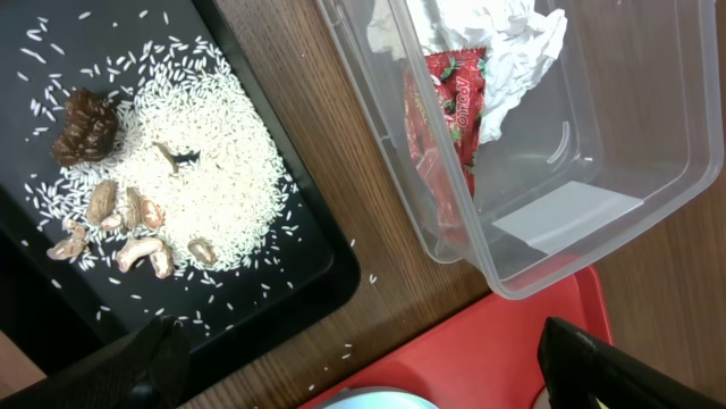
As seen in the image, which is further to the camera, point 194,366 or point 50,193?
point 194,366

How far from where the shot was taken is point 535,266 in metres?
0.23

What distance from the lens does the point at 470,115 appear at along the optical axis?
0.26m

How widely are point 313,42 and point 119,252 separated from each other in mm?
191

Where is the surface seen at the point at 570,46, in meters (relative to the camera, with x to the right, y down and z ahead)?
(0.172, -0.133, 0.305)

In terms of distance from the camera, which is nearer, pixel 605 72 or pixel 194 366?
pixel 194 366

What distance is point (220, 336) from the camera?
0.27 meters

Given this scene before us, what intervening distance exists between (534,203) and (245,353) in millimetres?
254

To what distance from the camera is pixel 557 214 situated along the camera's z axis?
0.27 metres

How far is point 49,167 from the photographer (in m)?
0.22

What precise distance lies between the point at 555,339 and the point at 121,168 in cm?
25.2

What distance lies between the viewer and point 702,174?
244 millimetres

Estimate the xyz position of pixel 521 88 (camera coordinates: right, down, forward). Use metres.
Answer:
(0.120, -0.089, 0.279)

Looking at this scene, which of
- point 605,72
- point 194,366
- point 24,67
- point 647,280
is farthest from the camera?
point 647,280

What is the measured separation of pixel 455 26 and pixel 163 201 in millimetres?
225

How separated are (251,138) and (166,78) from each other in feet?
0.20

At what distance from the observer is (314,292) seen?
0.926 feet

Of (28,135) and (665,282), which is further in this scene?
(665,282)

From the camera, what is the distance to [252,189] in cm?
25.8

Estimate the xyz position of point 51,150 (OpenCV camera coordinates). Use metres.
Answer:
(-0.175, -0.031, 0.205)

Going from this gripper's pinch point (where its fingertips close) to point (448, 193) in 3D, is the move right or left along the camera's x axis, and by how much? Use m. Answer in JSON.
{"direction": "right", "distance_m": 0.048}

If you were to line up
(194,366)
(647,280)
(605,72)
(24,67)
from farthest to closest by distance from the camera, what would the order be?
(647,280) → (605,72) → (194,366) → (24,67)

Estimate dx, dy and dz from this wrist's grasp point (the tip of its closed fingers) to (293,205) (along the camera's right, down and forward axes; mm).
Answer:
(-50, -34, 173)

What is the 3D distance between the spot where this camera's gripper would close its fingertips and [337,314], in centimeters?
21.1

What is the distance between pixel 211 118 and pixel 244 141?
0.082 ft

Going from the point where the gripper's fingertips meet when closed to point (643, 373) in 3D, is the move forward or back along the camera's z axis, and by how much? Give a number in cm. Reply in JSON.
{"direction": "back", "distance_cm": 3.1}

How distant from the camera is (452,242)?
0.26m
